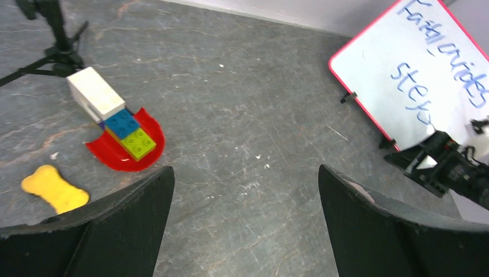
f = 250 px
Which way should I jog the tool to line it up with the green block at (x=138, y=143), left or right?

left

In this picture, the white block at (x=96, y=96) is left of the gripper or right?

left

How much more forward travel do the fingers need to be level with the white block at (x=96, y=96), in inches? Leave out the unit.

6.3

